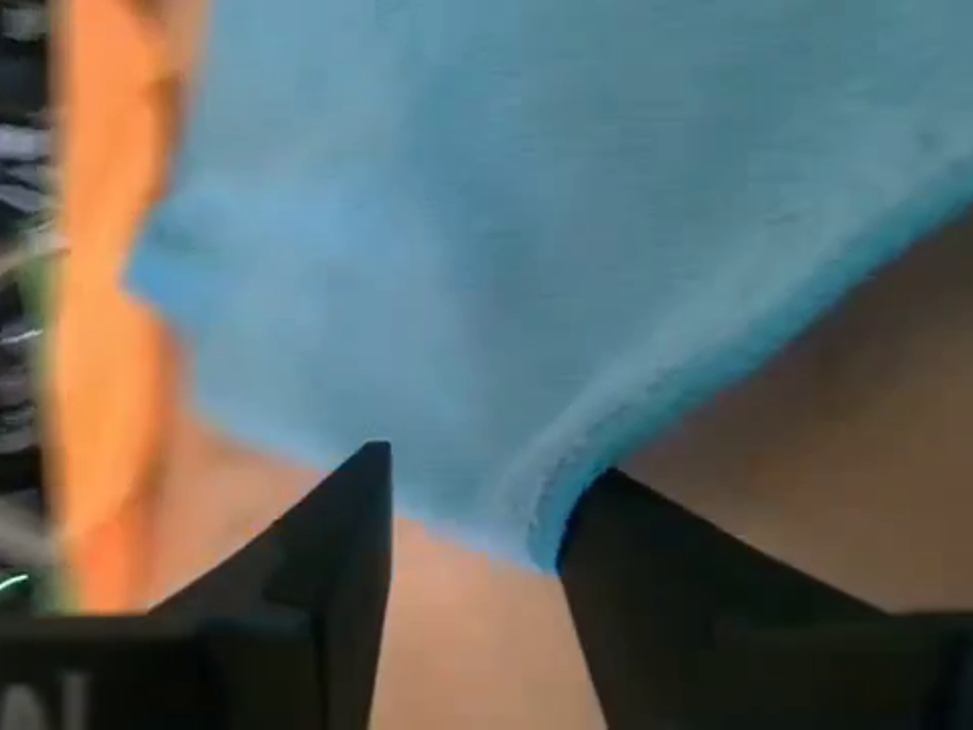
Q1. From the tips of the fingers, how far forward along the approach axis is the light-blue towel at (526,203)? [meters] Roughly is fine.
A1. around 0.05 m

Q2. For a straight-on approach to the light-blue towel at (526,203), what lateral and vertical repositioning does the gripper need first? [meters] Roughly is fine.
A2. right: 0.01 m; up: 0.04 m

